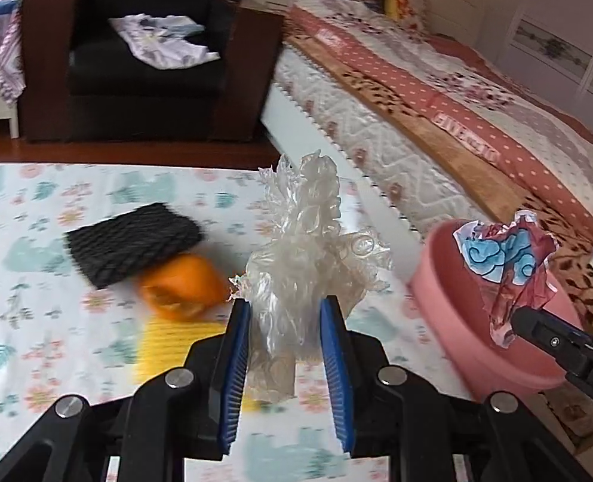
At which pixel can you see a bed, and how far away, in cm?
[499, 122], 67.9 cm

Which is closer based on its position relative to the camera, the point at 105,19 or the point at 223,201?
the point at 223,201

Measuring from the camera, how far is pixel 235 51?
44.84 inches

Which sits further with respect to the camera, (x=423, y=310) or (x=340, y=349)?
(x=423, y=310)

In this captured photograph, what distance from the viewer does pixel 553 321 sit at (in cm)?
17.9

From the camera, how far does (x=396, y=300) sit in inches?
12.69

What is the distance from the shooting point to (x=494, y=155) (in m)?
0.651

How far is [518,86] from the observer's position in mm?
1645

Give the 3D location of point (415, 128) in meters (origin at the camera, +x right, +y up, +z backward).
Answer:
(0.267, 0.246, -0.761)

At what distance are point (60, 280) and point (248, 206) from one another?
19.4cm

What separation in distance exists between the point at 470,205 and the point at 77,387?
0.691 m

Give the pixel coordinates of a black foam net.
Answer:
(135, 245)

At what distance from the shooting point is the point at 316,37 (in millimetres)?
1115

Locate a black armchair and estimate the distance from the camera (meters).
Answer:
(153, 45), 1.023 meters

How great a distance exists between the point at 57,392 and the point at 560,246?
69.5cm

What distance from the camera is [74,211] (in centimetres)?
28.4

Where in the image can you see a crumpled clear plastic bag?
(311, 242)

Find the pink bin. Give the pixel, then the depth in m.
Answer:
[457, 319], 0.276 m

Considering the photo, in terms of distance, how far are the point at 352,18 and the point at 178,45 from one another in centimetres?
67.2

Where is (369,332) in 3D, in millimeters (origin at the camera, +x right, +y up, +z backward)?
(60, -76, -292)

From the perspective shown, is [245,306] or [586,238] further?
[586,238]

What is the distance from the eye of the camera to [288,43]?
117.7 centimetres
